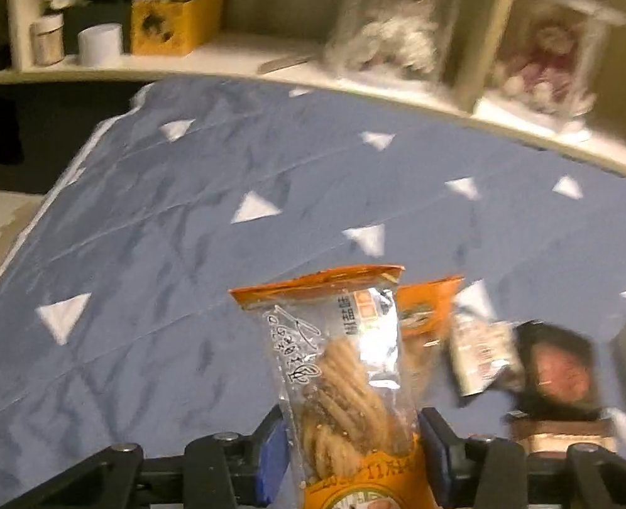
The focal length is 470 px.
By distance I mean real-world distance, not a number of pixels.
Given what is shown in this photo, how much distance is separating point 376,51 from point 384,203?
0.905 feet

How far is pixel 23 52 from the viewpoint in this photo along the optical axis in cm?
60.4

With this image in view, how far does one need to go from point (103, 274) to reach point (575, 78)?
62.2 cm

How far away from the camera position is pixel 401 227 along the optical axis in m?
0.420

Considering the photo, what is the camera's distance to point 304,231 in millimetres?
395

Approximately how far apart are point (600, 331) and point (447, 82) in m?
0.427

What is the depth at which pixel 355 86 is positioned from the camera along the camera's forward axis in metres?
0.613

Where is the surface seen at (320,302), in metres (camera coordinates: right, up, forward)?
(0.002, -0.015, 0.144)

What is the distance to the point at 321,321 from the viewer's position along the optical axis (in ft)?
0.466

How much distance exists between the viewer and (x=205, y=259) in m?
0.356

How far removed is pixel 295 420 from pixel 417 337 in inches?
7.42

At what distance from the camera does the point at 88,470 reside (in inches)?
3.25

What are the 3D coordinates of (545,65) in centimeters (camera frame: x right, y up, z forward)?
(33.3, 29.0, 59.6)

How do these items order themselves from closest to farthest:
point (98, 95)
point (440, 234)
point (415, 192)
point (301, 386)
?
point (301, 386) → point (440, 234) → point (415, 192) → point (98, 95)

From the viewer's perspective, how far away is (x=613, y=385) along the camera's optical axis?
1.088 feet

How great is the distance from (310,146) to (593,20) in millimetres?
425

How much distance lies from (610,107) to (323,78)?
0.586m

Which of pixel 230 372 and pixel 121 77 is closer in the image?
pixel 230 372

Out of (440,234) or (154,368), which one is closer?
(154,368)

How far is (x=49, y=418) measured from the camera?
239mm

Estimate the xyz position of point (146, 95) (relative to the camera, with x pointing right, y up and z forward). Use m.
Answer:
(-0.216, 0.208, 0.557)

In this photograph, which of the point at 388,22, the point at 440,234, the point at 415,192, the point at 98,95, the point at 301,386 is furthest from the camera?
the point at 98,95

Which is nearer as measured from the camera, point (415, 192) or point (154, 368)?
point (154, 368)
